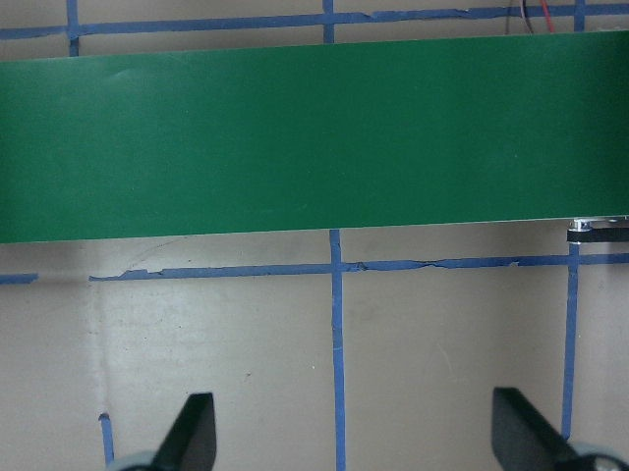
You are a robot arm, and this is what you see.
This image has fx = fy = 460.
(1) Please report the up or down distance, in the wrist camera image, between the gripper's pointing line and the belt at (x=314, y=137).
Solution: up 11.4cm
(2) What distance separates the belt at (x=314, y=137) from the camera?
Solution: ~37.6cm
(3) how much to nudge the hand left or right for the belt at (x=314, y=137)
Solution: left 1.4cm
